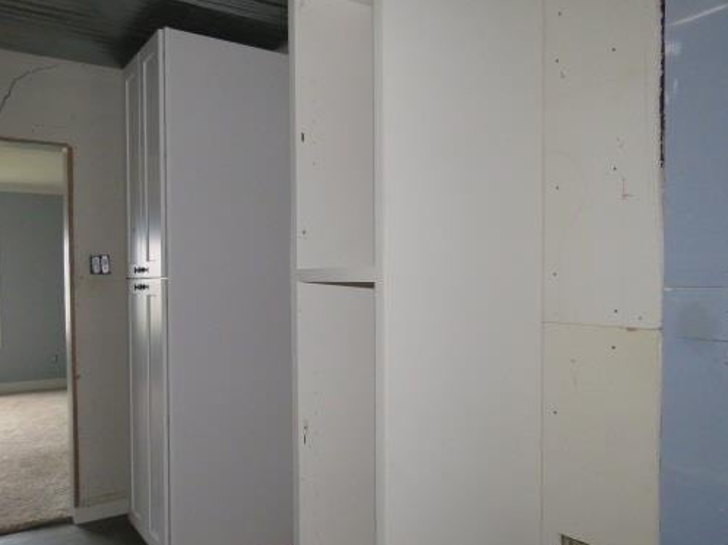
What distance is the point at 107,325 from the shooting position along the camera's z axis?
3055mm

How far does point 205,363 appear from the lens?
2.40m

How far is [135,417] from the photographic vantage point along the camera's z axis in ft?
9.01

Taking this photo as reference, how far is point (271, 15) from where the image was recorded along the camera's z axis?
254 cm

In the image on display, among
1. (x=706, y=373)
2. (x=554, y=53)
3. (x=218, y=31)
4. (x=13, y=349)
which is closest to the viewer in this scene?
(x=706, y=373)

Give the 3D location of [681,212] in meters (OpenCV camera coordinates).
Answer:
(0.62, -0.12, 1.18)

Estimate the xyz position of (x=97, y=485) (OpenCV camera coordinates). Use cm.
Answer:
(-145, 116, 299)

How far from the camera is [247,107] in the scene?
8.29 feet

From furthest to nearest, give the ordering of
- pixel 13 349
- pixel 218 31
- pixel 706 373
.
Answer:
1. pixel 13 349
2. pixel 218 31
3. pixel 706 373

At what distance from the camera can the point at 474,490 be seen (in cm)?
128

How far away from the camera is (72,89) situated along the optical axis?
9.76ft

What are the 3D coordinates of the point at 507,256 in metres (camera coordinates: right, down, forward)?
(0.33, -0.04, 1.36)

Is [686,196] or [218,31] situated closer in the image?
[686,196]

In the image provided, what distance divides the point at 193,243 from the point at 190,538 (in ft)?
4.12

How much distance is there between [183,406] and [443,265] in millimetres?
1563

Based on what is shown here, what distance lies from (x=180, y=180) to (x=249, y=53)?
0.66 m

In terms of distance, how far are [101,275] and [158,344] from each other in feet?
2.91

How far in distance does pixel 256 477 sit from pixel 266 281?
0.89 metres

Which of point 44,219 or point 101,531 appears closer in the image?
point 101,531

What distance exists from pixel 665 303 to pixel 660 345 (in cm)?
9

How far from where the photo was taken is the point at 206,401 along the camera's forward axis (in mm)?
2397

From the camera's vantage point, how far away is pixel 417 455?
1.18 metres

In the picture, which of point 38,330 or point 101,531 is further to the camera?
point 38,330
